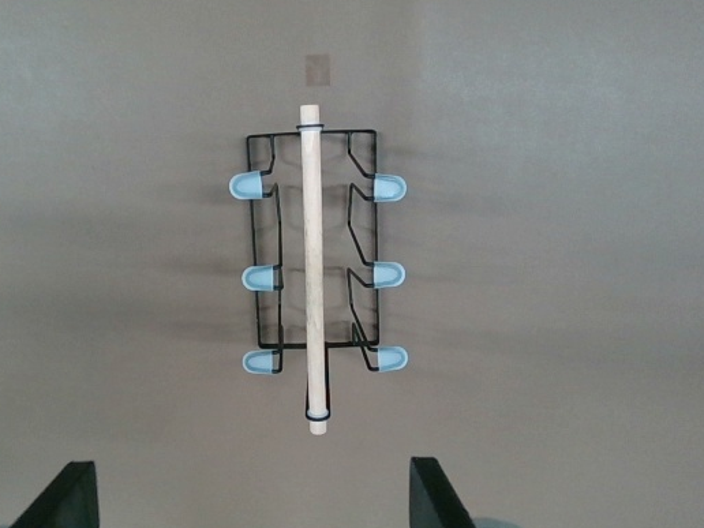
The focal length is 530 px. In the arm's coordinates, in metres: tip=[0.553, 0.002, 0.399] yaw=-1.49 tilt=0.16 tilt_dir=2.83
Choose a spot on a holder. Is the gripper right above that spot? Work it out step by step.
Holder: pixel (313, 264)
Going straight down, the gripper lands at: (303, 237)
Offset right in the picture ~ 0.013 m
Offset up in the picture ~ 0.013 m (measured parallel to the ground, though from here the point appears below the landing spot)
Picture right, in the arm's axes = (cos(yaw), sin(yaw)) = (cos(-1.49), sin(-1.49)) = (0.081, -0.997)
Picture up, in the arm's axes = (-sin(yaw), cos(yaw)) = (0.997, 0.081)
Move = offset right * picture right + offset up * picture up = 0.013 * (0.081, -0.997) + 0.013 * (0.997, 0.081) = (0.014, -0.012) m
New position = tip + move = (0.553, 0.002) + (0.014, -0.012) = (0.567, -0.010) m
Distance to move = sqrt(0.014**2 + (-0.012)**2) = 0.018 m
Lined up (within 0.02 m)? 0.018 < 0.02, so yes
